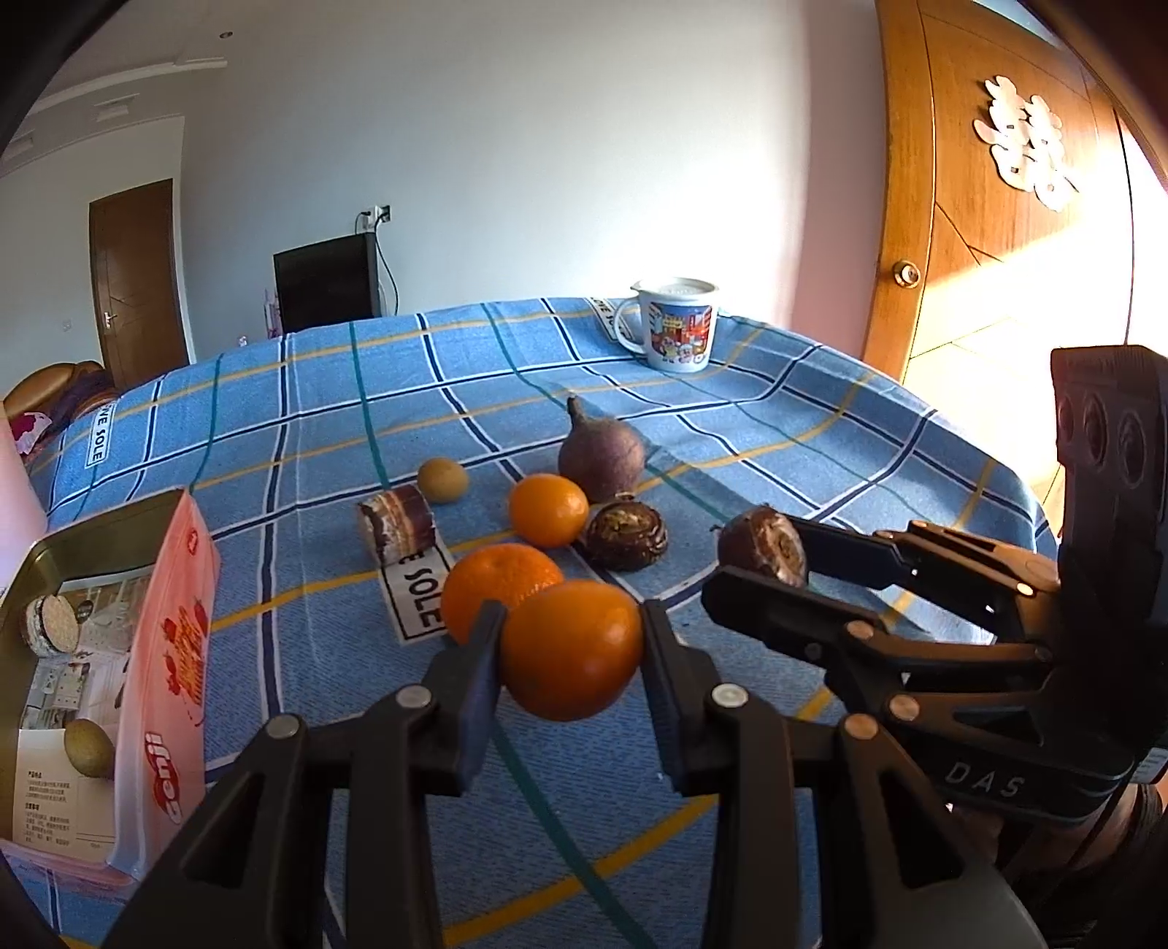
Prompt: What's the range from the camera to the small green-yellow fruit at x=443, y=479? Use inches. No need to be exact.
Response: 9 in

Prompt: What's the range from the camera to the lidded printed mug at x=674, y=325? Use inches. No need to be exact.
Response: 17 in

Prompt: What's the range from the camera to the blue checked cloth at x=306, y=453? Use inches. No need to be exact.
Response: 11 in

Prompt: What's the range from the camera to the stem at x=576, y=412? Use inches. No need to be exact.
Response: 9 in

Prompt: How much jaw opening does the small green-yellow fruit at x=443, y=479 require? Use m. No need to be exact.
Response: 0.03 m

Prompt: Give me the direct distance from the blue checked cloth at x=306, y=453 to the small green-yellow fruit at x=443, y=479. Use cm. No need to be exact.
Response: 14 cm

